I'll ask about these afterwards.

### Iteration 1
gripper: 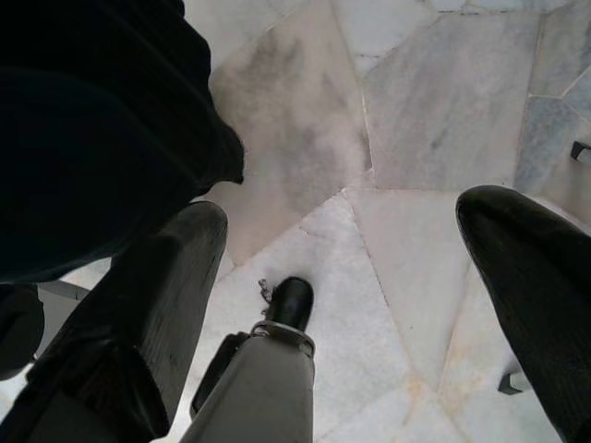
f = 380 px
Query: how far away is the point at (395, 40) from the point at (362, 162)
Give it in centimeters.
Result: Roughly 21.3 cm

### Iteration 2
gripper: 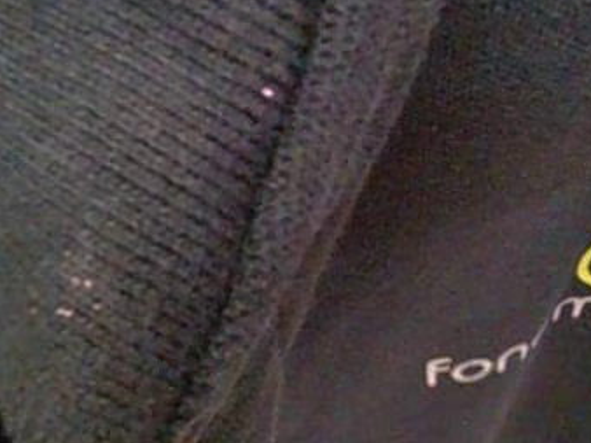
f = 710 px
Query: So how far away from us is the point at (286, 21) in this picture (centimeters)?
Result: Roughly 5.5 cm
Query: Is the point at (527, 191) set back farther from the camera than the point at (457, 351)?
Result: No
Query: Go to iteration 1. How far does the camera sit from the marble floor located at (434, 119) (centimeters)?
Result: Roughly 61.5 cm

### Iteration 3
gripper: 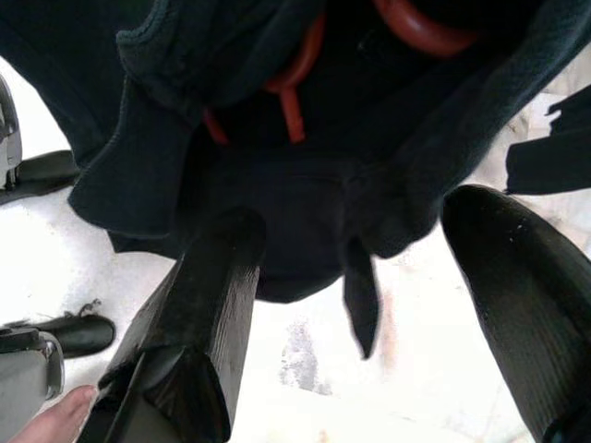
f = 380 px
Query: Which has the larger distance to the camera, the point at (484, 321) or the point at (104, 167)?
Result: The point at (104, 167)
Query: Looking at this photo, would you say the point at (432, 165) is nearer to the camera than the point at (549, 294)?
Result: No

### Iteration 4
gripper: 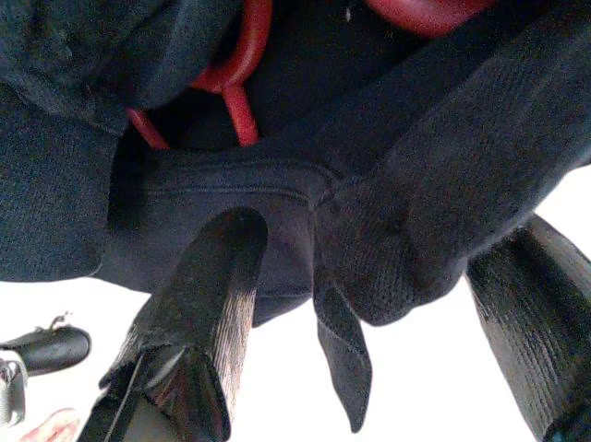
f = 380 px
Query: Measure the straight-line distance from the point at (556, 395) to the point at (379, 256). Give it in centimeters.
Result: Roughly 3.6 cm
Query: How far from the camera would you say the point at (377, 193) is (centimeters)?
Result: Roughly 8.0 cm
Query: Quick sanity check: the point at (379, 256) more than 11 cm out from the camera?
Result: No

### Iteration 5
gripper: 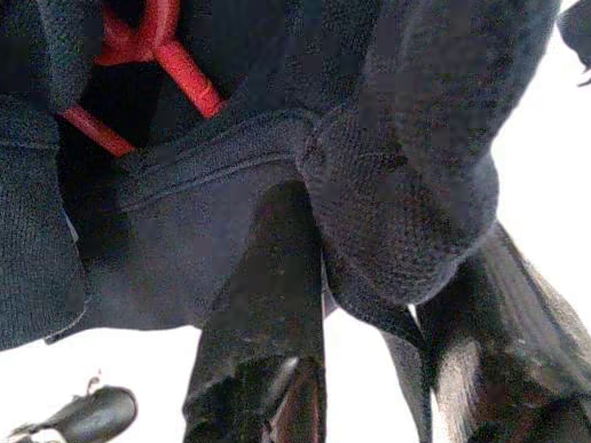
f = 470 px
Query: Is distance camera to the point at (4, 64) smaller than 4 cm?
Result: No
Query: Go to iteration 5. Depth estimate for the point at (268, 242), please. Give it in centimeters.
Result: Roughly 7.1 cm
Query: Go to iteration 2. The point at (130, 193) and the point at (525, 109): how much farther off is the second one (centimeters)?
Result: Roughly 3.0 cm
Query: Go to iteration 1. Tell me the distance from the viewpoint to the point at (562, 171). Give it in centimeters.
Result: Roughly 59.8 cm
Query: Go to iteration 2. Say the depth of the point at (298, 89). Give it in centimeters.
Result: Roughly 5.5 cm
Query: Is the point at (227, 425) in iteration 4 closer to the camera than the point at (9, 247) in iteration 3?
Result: Yes
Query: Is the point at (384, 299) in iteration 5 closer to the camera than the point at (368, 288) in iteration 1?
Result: Yes
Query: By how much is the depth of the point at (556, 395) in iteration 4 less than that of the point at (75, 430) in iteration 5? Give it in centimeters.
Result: 56.5 cm
